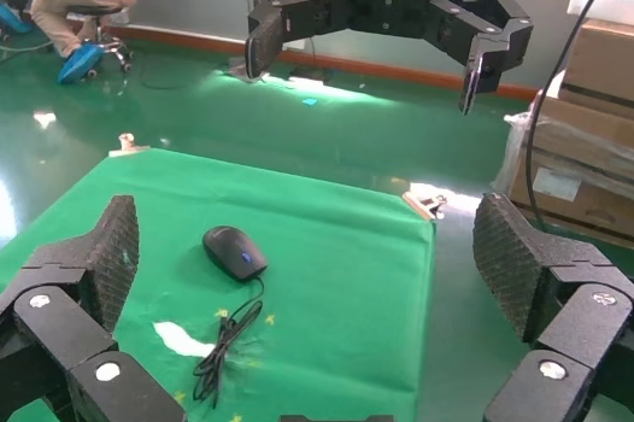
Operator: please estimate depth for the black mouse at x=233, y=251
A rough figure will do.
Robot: Roughly 28 inches.
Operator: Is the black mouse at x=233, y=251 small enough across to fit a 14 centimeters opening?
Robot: Yes.
